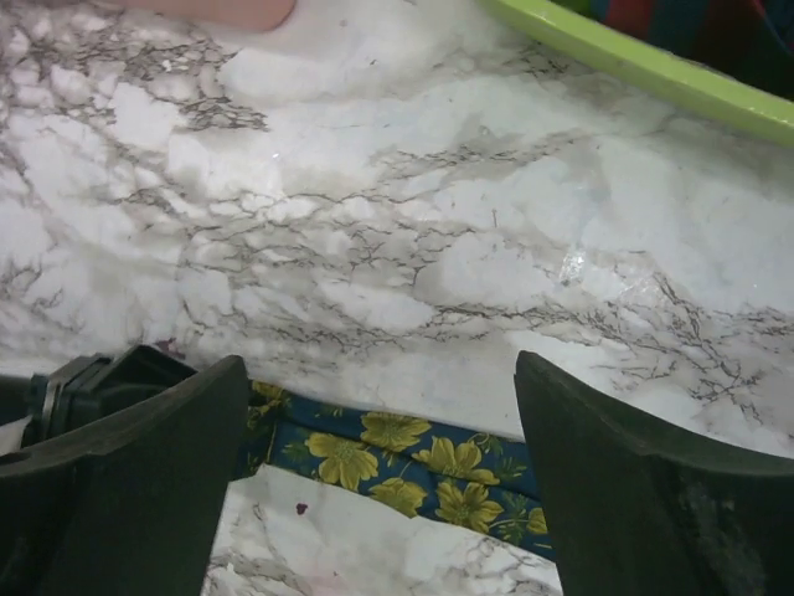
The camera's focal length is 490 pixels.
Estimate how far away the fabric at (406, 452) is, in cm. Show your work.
True size ≈ 5.7 cm
Edge pixels: (393, 506), (416, 417)
Apparent size = √((416 - 393)² + (506 - 417)²) = 92 px
Depth = focal length · true size / apparent size = 490 · 5.7 / 92 = 30.4 cm
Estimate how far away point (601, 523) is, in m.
0.087
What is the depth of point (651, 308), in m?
0.274
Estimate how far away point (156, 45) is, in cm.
33.8
